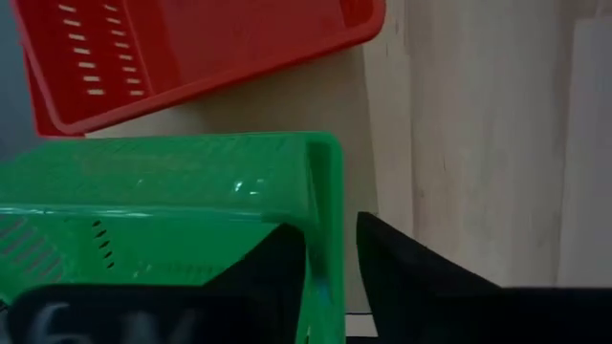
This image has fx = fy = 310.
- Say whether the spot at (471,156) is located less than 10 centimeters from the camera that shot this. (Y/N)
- N.
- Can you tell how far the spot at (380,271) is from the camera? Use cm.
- 8.3 centimeters.
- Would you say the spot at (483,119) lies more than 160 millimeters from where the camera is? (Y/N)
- Y.
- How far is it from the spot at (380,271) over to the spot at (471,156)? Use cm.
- 26.8 centimeters.
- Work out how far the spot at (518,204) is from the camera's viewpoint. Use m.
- 0.305 meters.
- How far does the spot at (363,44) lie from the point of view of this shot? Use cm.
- 30.5 centimeters.
